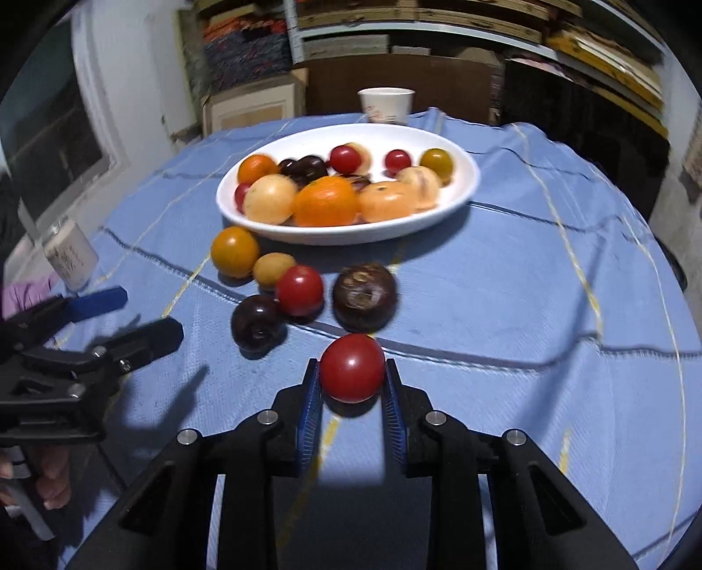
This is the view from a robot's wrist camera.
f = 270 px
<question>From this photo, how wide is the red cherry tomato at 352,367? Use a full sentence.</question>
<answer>To fit around the red cherry tomato at 352,367, the fingers should spread 27 millimetres.</answer>
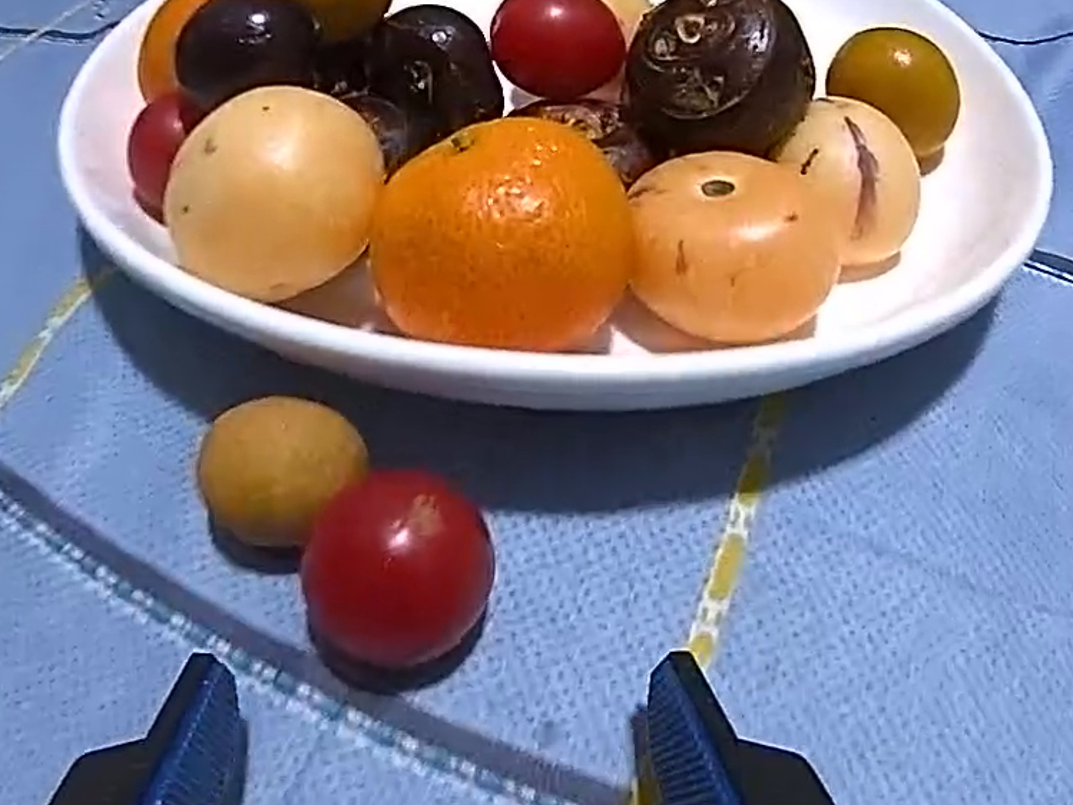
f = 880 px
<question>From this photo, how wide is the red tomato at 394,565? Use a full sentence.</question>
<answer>To fit around the red tomato at 394,565, the fingers should spread 28 millimetres.</answer>
